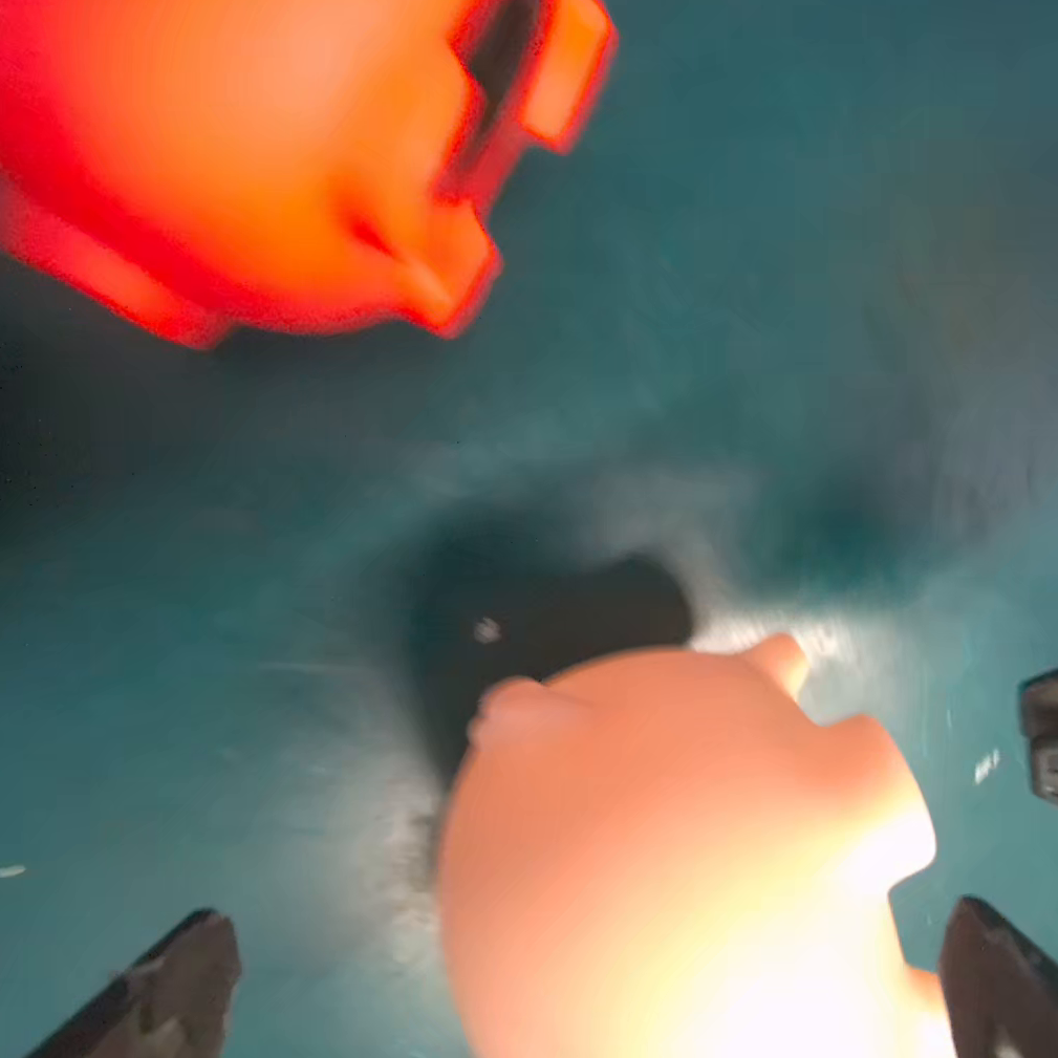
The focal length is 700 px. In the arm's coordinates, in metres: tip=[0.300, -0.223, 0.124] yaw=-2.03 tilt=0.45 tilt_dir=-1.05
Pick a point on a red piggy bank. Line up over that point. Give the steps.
Red piggy bank: at (247, 49)
Where the gripper would land: (501, 677)
Error right in the image ≈ -0.040 m
Error up in the image ≈ 0.103 m
Image right, in the arm's axes = (cos(yaw), sin(yaw)) = (cos(-2.03), sin(-2.03)) = (-0.443, -0.896)
Image up, in the arm's axes = (-sin(yaw), cos(yaw)) = (0.896, -0.443)
Move = error right · image right + error up · image up = -0.040 · (-0.443, -0.896) + 0.103 · (0.896, -0.443) = (0.110, -0.010) m
Target = tip + move = (0.300, -0.223) + (0.110, -0.010) = (0.410, -0.233) m
Distance to move = √(0.110² + (-0.010)²) = 0.110 m
Lined up to begin with (within 0.02 m)? 0.110 ≥ 0.02, so no
